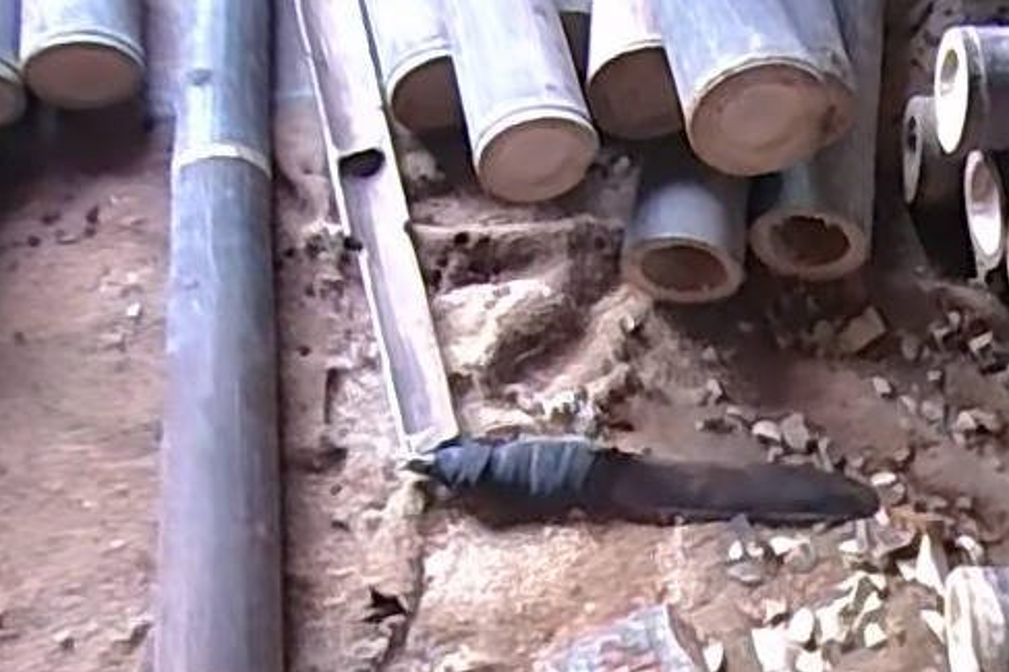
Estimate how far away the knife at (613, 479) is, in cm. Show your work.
Opposite edges: (421, 476), (868, 485)
True size across the view ≈ 26.3 cm
Size in pixels = √((868 - 421)² + (485 - 476)²) = 447 px
Focal length ≈ 1180 px
Depth = focal length × true size / size in pixels = 1180 × 26.3 / 447 = 69.4 cm
